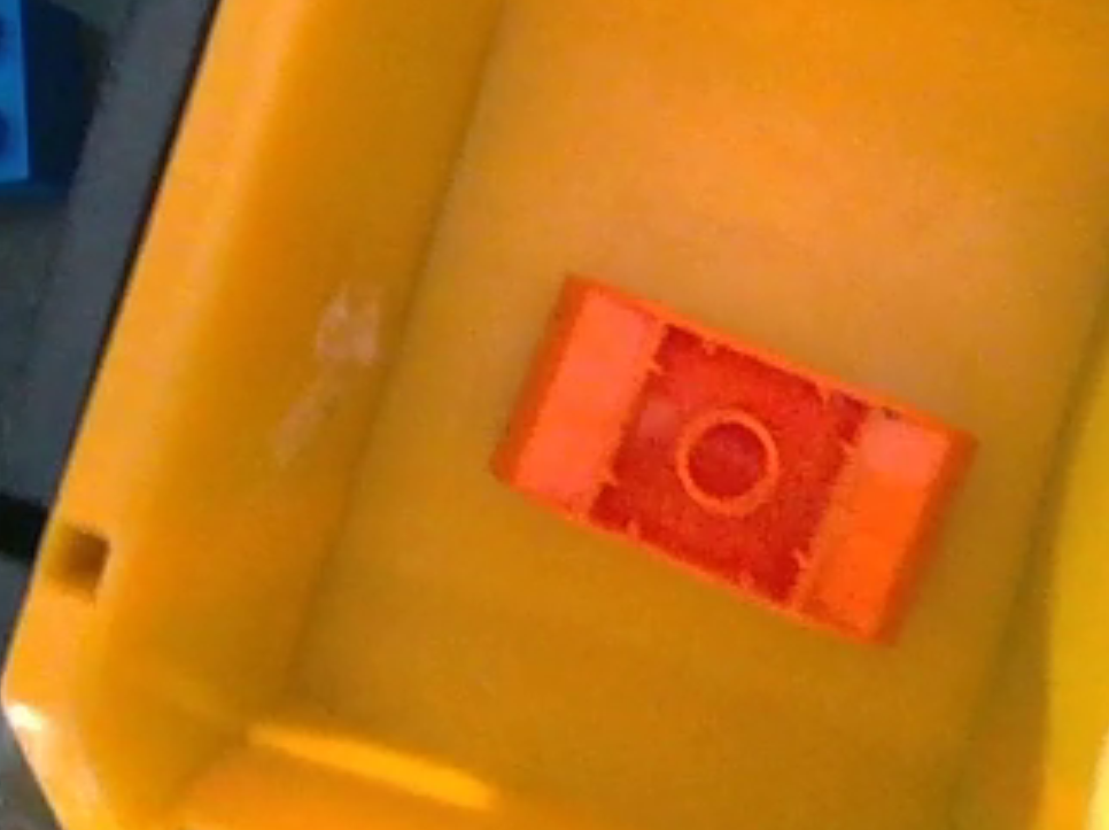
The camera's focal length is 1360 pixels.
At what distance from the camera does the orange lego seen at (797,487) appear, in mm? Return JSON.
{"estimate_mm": 181}

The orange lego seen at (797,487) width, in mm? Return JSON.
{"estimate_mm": 30}

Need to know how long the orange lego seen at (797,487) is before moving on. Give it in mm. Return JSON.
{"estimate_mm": 58}

